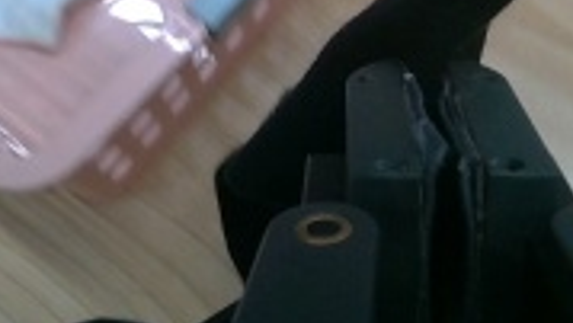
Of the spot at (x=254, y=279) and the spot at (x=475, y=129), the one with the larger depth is the spot at (x=475, y=129).
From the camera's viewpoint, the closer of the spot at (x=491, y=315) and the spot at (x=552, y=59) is the spot at (x=491, y=315).
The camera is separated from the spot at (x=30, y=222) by twenty-seven centimetres.
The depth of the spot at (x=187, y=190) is twenty-seven centimetres.
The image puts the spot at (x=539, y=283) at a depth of seven centimetres.
